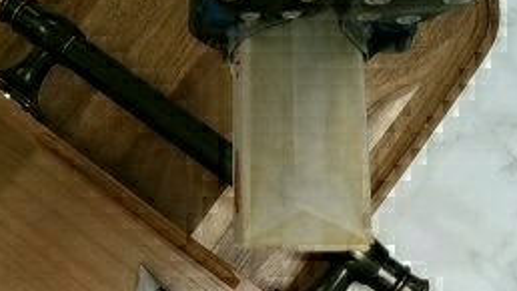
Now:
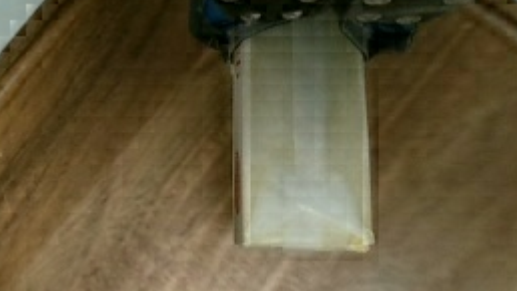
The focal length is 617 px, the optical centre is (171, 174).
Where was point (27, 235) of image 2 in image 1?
[86, 0]
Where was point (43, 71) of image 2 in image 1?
out of view
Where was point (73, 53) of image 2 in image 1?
out of view
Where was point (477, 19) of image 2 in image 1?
out of view
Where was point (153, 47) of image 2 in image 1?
out of view
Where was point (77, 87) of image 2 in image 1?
out of view
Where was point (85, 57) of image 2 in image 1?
out of view
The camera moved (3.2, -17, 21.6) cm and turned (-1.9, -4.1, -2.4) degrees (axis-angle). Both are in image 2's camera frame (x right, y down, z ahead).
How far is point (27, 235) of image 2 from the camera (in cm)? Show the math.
In image 1: (86, 0)
Lens distortion: small
Corrected for the turn = (86, 0) rotated by (1.9, 4.1, 2.4) degrees = (138, -24)
Disparity in y = -24 - 235 = -259 px
Pixels from centre = -24 - 174 = -198 px
Depth = (focal length * move down - pixels from centre * move ahead) / disparity = (617 * (-17) - (-198) * 21.6) / (-259) = (-10489 - (-4276.8)) / (-259) = -6212.2 / (-259) = 24.0 cm
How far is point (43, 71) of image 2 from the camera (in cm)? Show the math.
In image 1: out of view, so can't triangulate
Depth by eye ~ 25.1 cm
